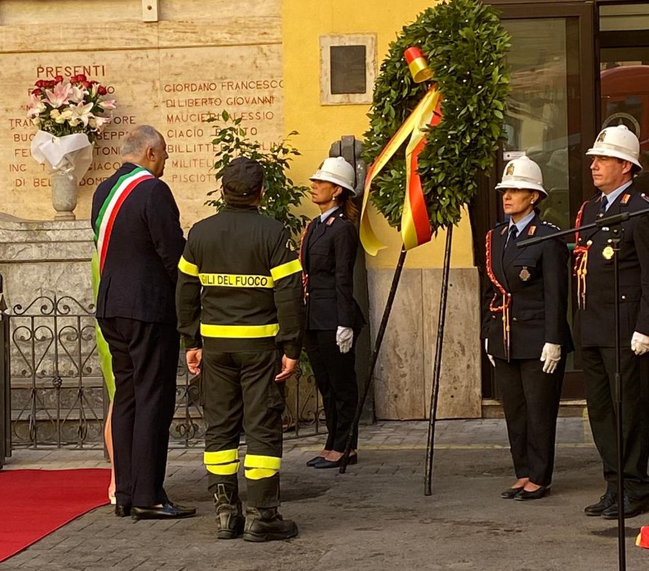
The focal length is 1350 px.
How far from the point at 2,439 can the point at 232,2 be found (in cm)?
451

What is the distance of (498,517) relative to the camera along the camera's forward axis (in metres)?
7.33

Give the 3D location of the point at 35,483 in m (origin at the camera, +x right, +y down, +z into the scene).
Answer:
(-1.89, 1.30, 8.84)

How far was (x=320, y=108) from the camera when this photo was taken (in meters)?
11.8

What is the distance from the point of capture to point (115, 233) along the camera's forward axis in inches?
297

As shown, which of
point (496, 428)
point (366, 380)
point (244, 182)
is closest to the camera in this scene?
point (244, 182)

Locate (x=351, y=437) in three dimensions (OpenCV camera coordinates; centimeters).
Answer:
(18, 103, 914)

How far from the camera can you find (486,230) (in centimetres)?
1166

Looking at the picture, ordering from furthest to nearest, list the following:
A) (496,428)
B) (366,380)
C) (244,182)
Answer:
(496,428), (366,380), (244,182)

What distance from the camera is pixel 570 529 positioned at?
22.9ft

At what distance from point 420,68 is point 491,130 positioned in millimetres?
621

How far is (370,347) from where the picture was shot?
11383 mm

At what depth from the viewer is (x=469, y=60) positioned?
26.3ft

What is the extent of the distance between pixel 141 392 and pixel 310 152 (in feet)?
15.2

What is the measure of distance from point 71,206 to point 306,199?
2.06 m

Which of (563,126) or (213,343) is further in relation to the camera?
(563,126)

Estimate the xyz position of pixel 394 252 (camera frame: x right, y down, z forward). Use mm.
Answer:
(598, -284, 11609)

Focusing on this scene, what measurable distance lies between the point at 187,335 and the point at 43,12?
232 inches

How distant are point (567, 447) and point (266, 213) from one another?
304 centimetres

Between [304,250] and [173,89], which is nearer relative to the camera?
[304,250]

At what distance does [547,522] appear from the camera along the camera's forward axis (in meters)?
7.17

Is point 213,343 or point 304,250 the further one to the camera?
point 304,250

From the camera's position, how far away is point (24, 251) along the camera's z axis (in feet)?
37.4
